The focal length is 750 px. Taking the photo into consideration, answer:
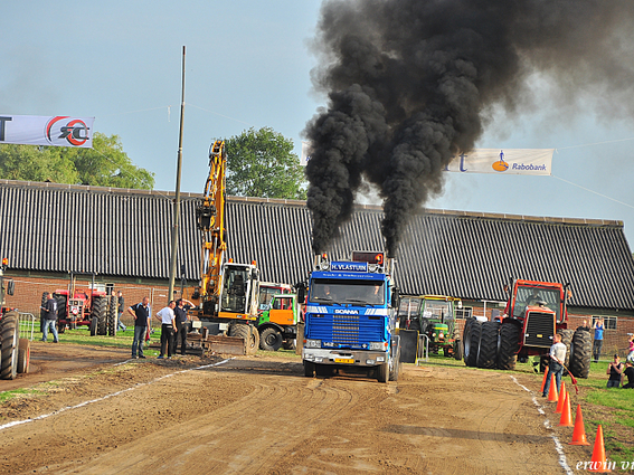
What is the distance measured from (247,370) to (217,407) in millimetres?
7356

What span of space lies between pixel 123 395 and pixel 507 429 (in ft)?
23.7

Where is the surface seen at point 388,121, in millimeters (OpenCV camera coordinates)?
(2525, -4105, 26416)

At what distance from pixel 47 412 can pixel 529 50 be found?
19.2m

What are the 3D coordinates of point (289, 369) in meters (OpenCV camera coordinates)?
(-0.82, 3.85, 21.79)

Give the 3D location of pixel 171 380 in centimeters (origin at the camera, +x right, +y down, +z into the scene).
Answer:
(-340, 334, 1744)

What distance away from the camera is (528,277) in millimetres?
46881

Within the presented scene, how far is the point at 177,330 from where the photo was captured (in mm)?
23318

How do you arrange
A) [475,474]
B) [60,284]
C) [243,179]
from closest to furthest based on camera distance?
[475,474] → [60,284] → [243,179]

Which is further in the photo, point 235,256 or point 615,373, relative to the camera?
point 235,256

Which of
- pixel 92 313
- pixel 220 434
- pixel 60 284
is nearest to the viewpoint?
pixel 220 434

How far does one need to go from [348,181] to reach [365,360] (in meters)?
8.12

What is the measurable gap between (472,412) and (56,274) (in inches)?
1293

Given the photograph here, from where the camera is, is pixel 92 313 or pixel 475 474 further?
pixel 92 313

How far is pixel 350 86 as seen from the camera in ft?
84.9

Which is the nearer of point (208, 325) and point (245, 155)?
point (208, 325)

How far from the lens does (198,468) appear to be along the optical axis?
28.2 ft

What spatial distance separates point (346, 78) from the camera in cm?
2659

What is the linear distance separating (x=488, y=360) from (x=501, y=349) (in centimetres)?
69

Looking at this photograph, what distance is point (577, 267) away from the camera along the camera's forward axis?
4807cm

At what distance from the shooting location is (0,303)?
1615cm

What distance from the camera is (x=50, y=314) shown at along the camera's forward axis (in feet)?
89.2

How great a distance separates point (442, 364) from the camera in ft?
90.7
